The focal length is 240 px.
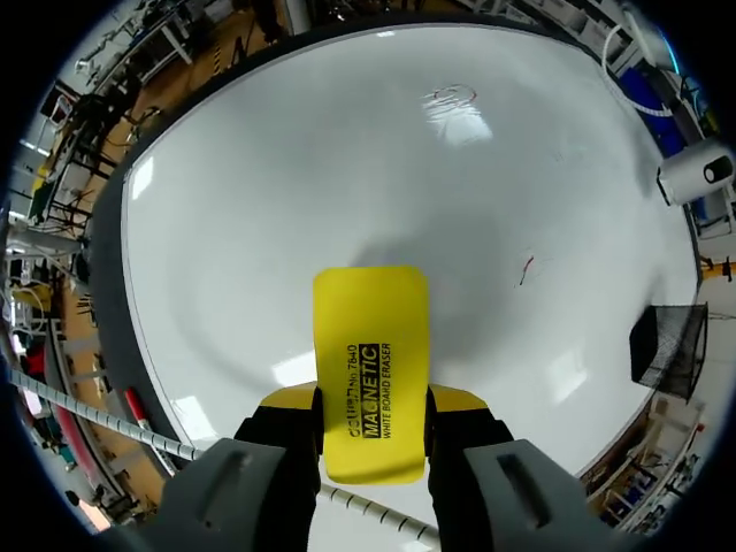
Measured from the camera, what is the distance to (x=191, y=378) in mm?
151

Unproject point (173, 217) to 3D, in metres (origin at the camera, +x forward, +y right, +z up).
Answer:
(0.160, -0.185, 0.059)

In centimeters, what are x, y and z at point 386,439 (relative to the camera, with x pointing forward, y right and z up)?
(8.5, 0.5, -6.5)

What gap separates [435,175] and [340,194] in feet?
0.220

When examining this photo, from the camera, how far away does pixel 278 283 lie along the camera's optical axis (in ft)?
0.503

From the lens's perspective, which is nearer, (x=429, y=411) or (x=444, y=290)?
(x=429, y=411)

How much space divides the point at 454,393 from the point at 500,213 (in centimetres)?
12.8

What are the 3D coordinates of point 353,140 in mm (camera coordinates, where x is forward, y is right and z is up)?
(158, -15, 104)

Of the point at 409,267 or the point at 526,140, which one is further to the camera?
the point at 526,140

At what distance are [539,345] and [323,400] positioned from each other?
155 mm

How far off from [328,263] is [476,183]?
0.119 m

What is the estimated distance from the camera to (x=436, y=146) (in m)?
0.156

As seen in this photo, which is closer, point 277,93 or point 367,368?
point 367,368

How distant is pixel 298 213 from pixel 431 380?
14.3 centimetres

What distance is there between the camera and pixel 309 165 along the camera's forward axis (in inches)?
6.22

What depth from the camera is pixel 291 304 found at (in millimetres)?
152

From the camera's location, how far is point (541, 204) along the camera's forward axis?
15.1 cm

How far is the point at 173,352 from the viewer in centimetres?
15.3

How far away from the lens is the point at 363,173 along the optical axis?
15.6cm

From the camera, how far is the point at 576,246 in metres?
0.148

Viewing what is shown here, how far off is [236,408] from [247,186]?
173 mm
